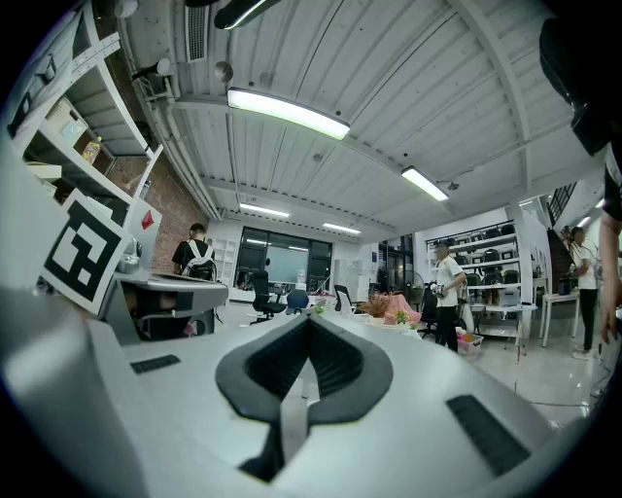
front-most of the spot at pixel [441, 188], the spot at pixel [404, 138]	The spot at pixel [404, 138].
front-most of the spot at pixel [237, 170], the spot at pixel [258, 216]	The spot at pixel [237, 170].
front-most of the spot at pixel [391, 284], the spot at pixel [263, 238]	The spot at pixel [263, 238].
